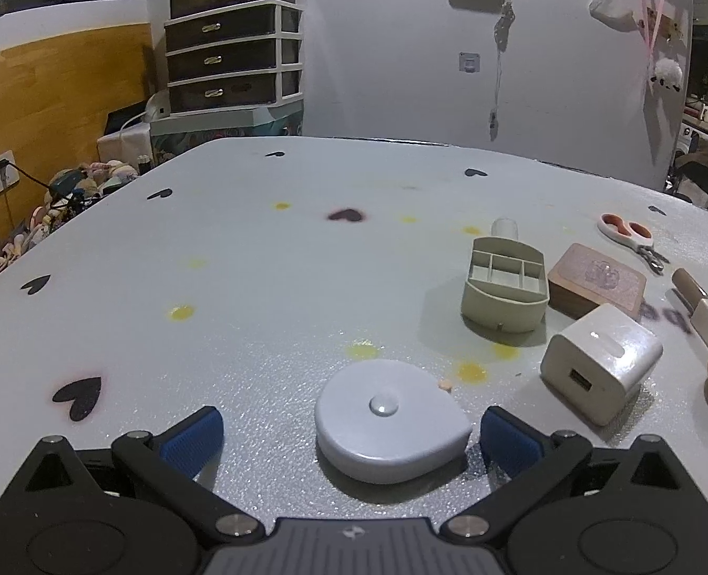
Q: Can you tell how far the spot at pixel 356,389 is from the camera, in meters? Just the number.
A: 0.148
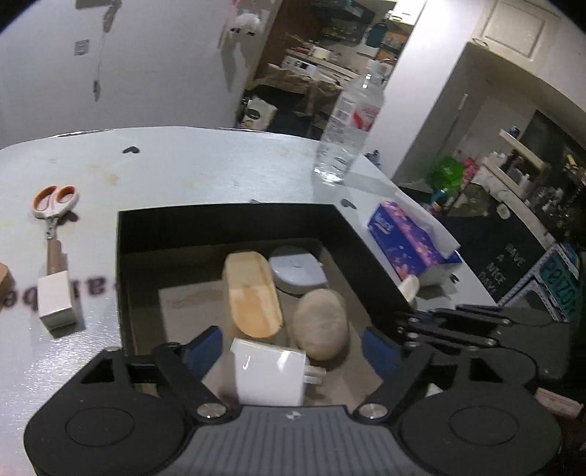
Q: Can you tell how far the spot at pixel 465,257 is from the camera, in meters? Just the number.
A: 1.321
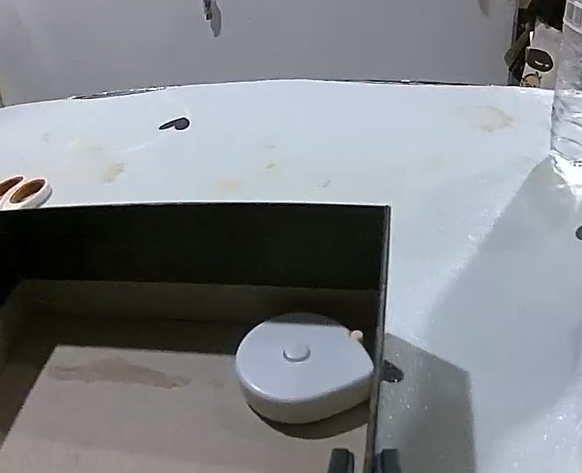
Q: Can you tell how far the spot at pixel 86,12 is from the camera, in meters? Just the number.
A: 1.119
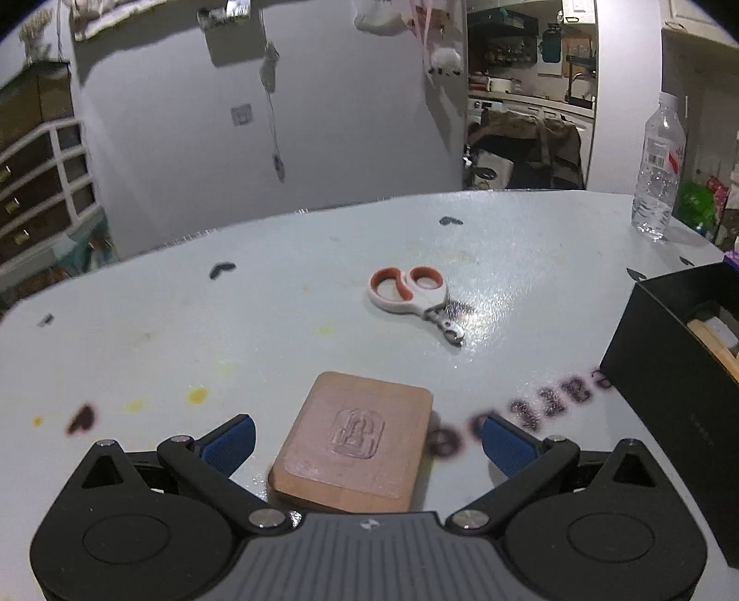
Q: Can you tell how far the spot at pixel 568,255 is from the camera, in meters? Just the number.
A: 0.317
